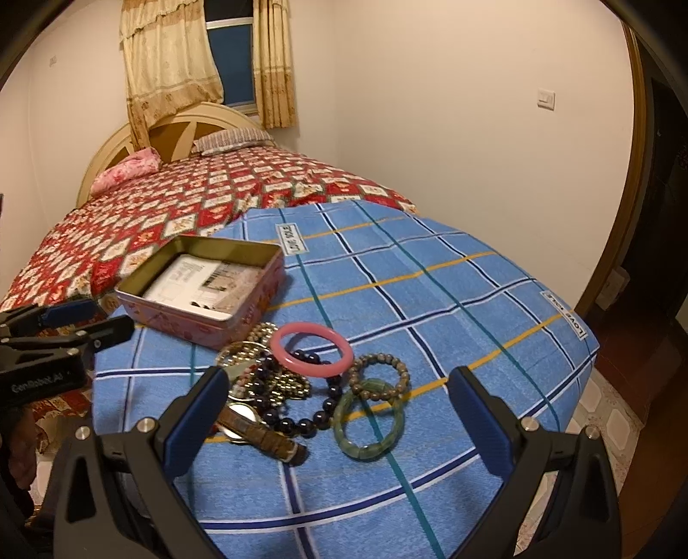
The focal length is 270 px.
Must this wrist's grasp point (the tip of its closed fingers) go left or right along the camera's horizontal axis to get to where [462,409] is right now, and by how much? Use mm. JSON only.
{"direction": "right", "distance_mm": 50}

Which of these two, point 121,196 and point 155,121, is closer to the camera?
point 121,196

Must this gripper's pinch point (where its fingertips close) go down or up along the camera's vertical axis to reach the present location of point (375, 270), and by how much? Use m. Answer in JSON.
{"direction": "up", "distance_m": 0.069}

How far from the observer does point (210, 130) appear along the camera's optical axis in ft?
5.62

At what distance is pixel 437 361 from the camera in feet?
0.78

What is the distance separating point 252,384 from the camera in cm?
21.0

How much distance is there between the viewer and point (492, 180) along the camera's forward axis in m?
1.06

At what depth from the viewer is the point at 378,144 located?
5.796 ft

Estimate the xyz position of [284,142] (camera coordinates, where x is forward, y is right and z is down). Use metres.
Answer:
(2.147, -0.475, -1.413)

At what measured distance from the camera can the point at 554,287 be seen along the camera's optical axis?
3.051 ft

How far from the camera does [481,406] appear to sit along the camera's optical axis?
0.247 ft

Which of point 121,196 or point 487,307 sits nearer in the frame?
point 487,307

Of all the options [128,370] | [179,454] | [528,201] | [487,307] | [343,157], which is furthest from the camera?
[343,157]

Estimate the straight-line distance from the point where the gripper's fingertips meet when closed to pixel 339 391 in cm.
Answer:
9.5

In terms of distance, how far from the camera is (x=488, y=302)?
0.29 meters

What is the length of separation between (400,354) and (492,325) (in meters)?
0.12

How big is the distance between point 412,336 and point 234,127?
89.65 inches

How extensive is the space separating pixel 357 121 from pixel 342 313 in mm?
2162

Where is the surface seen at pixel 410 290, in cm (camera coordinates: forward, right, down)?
(32.4, 9.4, -0.4)

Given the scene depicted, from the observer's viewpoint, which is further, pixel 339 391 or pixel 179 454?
pixel 339 391

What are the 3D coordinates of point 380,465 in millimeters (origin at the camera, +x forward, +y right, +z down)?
(163, 33, 127)

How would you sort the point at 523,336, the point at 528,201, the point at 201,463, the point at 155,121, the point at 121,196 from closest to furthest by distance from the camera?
the point at 201,463 → the point at 523,336 → the point at 528,201 → the point at 121,196 → the point at 155,121

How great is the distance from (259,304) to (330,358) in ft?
0.33

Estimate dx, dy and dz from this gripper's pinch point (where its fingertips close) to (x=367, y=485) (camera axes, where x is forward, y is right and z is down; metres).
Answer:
(0.019, 0.021, 0.098)

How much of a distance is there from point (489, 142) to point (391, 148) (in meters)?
0.81

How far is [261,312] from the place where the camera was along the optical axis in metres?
0.29

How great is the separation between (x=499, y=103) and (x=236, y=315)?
1400 millimetres
